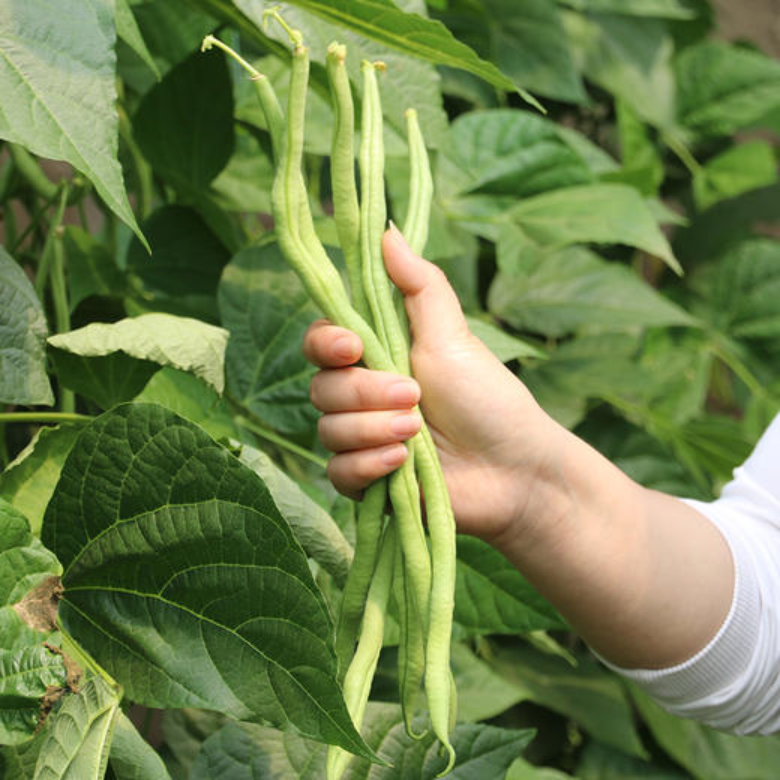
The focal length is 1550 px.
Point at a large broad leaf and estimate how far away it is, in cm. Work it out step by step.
Pixel: (191, 578)
Endpoints: (80, 437), (362, 752)
Size in the image = √((362 − 80)² + (752 − 437)²) = 423 px
Real size ≈ 14.4 cm
Distance from the camera = focal length × real size / size in the image = 1550 × 14.4 / 423 = 52.8 cm
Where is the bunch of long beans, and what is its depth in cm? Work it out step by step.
Pixel: (390, 353)
Endpoints: (300, 35), (444, 773)
Size in the image = √((444 − 300)² + (773 − 35)²) = 752 px
Real size ≈ 27.1 cm
Distance from the camera = focal length × real size / size in the image = 1550 × 27.1 / 752 = 55.9 cm
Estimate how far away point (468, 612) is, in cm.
70.9
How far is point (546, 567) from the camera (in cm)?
73.4
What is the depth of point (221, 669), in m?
0.53
